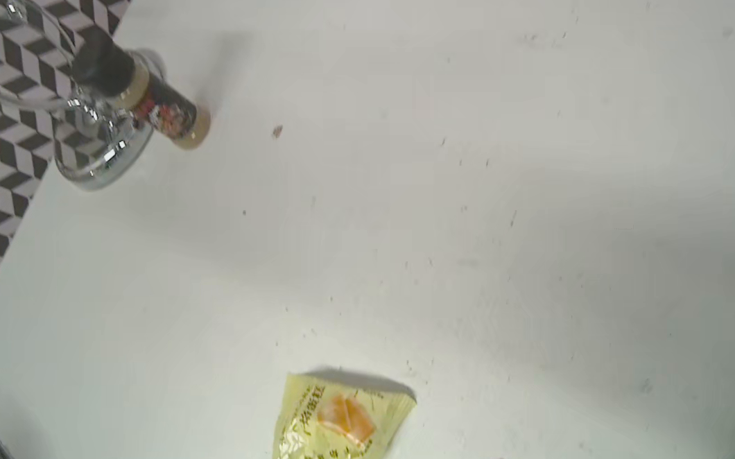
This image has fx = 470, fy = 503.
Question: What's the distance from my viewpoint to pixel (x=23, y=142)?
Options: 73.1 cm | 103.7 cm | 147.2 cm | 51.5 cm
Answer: 51.5 cm

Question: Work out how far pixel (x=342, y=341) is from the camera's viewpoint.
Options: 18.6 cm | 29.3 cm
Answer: 29.3 cm

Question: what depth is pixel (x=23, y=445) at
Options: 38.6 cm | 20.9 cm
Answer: 38.6 cm

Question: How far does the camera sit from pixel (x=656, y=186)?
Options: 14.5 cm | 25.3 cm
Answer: 25.3 cm

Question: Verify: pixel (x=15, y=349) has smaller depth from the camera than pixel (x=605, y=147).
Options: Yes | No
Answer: No

